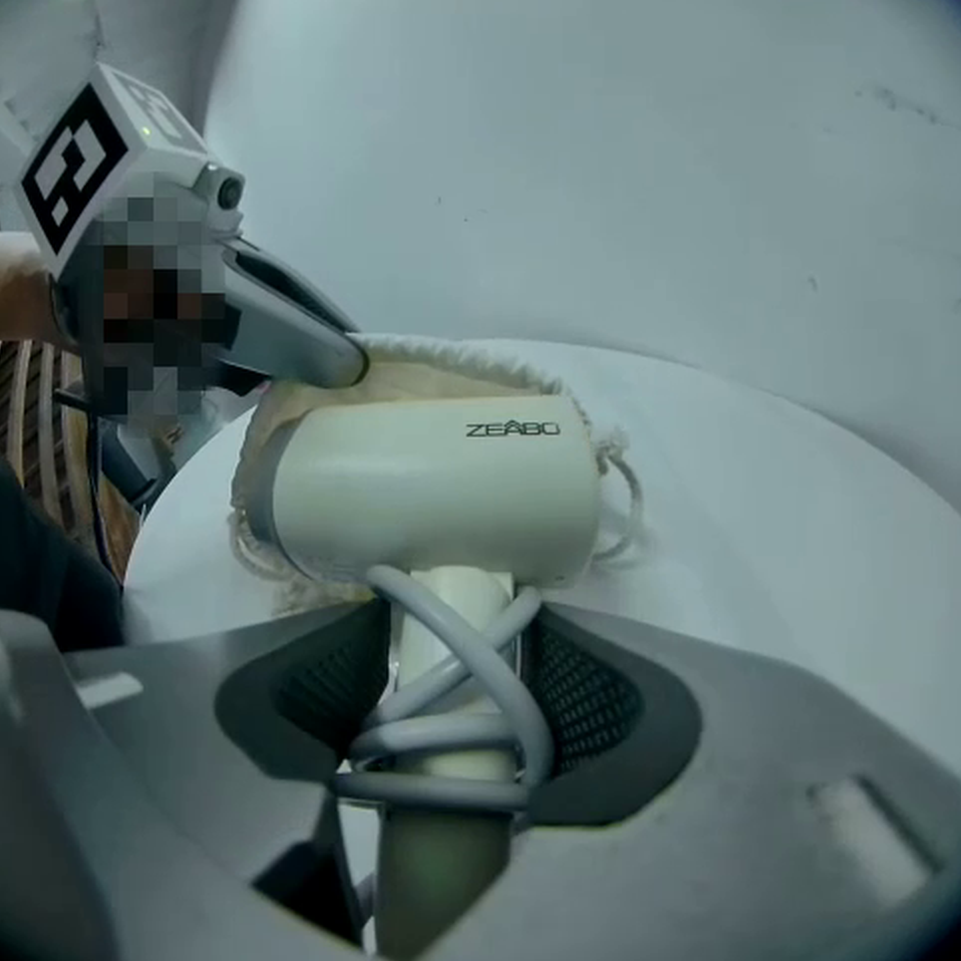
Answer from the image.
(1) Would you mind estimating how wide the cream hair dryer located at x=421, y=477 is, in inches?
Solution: That'd be about 2.1 in.
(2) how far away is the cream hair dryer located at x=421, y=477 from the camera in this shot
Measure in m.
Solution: Around 0.087 m.
